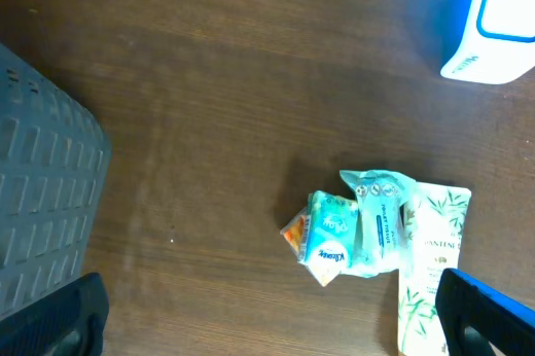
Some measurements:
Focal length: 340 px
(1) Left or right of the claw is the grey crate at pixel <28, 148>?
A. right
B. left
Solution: B
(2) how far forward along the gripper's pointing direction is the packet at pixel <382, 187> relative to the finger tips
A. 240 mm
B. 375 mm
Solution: A
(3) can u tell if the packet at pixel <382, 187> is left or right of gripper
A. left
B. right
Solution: B
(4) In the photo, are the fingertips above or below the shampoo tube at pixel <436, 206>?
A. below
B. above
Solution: A
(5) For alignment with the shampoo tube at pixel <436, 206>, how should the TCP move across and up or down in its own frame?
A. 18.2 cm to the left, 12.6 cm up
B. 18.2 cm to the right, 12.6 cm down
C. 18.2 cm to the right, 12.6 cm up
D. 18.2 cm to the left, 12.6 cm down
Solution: B
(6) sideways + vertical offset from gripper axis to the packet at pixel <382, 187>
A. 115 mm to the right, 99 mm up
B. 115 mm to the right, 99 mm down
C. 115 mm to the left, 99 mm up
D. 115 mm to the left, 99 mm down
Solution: B
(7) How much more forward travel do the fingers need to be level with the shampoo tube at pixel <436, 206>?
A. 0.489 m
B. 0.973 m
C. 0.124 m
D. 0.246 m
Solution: D
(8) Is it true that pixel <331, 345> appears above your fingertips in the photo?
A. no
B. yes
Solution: A
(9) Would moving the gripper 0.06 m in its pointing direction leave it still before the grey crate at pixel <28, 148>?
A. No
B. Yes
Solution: B
